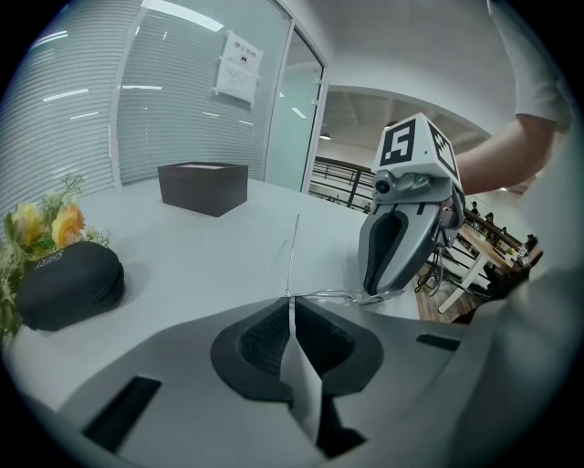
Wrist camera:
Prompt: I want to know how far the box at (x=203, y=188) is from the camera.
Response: The box at (x=203, y=188) has a depth from the camera of 24.4 centimetres.

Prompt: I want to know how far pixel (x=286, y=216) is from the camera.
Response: Pixel (x=286, y=216) has a depth from the camera of 33.2 centimetres.

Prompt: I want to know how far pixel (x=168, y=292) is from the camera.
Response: Pixel (x=168, y=292) has a depth from the camera of 11.2 centimetres.

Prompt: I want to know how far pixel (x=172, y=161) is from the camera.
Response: Pixel (x=172, y=161) has a depth from the camera of 56.2 centimetres.

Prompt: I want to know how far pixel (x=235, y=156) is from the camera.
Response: Pixel (x=235, y=156) has a depth from the camera of 93.1 centimetres.

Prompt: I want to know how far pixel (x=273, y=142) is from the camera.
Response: Pixel (x=273, y=142) has a depth from the camera of 119.3 centimetres.

